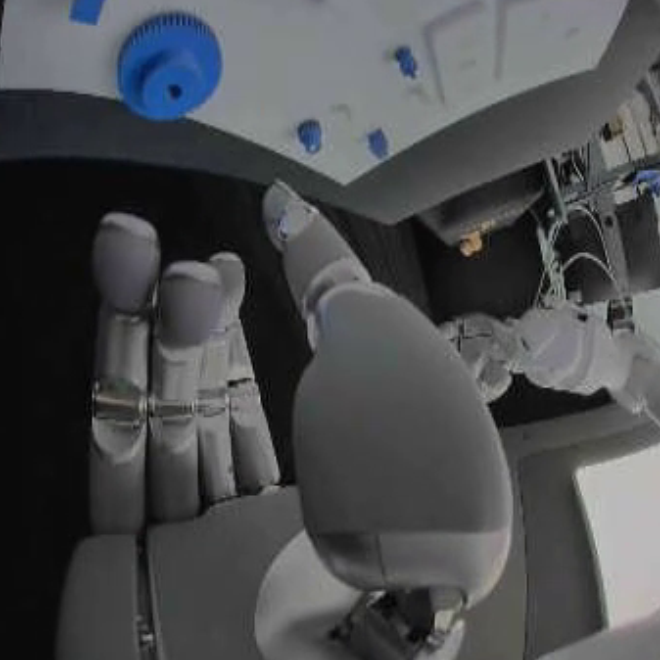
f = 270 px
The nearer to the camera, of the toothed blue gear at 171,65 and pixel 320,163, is the toothed blue gear at 171,65.
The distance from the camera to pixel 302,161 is 28.0 cm.
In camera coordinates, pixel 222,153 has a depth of 22.0 cm.
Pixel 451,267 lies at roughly 259.6 cm from the camera.
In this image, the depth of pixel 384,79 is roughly 19.0 cm.
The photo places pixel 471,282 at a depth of 254.0 cm.
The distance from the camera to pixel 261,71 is 14.5 cm.
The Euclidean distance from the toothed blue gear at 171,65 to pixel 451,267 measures 287.1 cm.
